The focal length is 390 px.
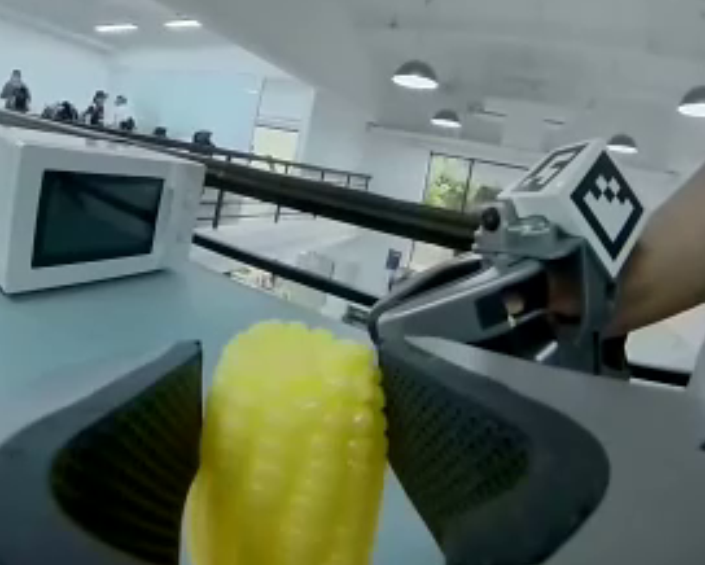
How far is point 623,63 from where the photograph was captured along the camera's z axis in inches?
184.98

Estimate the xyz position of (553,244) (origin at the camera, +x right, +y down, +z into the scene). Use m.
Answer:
(0.116, -0.017, 0.222)

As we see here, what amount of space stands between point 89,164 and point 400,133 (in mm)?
6255

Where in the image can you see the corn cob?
[286, 504]

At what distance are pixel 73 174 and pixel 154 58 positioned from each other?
243.01 inches

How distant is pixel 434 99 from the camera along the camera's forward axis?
592.4 centimetres

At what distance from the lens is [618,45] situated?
4.253 m

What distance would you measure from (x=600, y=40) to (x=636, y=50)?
23.31 inches

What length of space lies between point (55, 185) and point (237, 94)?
17.468 ft

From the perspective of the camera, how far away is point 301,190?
2.961 ft

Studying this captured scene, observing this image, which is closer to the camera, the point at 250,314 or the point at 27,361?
the point at 27,361

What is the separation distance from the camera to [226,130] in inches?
201.47

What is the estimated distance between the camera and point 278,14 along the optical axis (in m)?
3.681

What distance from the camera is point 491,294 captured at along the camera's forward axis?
0.732 ft

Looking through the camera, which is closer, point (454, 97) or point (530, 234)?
point (530, 234)

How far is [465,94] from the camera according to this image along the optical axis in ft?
19.276

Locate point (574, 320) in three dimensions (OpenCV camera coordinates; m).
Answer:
(0.136, 0.029, 0.240)

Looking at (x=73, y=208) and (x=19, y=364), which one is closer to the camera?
(x=19, y=364)
